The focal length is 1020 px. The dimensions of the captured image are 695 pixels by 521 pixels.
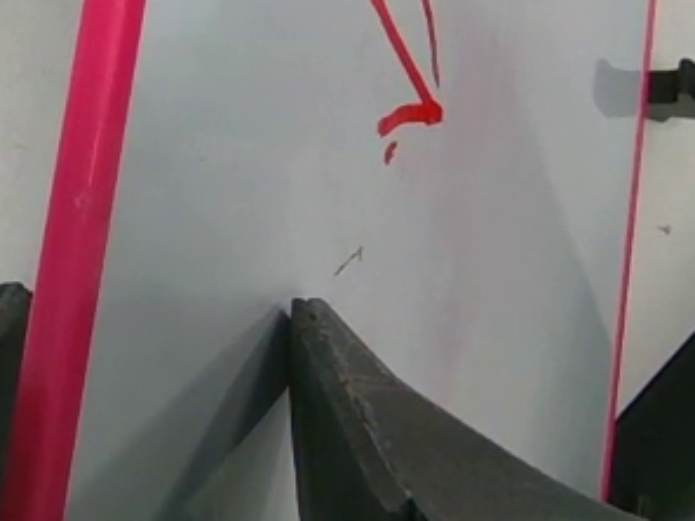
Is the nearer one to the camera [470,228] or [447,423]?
[447,423]

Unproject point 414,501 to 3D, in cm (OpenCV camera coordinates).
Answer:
(0.5, 1.8, 7.8)

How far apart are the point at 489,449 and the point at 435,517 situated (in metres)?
0.02

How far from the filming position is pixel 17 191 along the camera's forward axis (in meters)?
0.31

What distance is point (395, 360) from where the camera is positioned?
194 millimetres

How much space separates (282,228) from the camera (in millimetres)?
155

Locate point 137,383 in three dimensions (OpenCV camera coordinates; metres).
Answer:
(-0.026, 0.015, 0.125)

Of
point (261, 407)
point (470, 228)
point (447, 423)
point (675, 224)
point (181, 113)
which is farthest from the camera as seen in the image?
point (675, 224)

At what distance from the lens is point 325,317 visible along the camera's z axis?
0.13 metres

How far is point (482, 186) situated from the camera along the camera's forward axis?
0.23m

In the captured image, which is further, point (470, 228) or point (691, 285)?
point (691, 285)

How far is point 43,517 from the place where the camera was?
0.11 meters

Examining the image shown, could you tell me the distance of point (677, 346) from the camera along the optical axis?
0.41 m

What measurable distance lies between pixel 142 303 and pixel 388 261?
0.242 ft

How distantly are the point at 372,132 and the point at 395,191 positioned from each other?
15mm

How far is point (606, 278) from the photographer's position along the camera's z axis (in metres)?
0.35

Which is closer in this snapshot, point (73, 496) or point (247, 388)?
point (73, 496)

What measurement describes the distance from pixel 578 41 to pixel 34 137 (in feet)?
0.55

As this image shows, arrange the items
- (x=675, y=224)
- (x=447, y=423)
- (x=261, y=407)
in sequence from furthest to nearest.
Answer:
(x=675, y=224) > (x=261, y=407) > (x=447, y=423)

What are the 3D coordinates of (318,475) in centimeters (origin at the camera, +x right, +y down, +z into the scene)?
(-0.4, 2.5, 12.0)

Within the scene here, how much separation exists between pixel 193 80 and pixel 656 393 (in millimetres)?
310

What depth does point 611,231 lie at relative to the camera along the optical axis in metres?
0.35
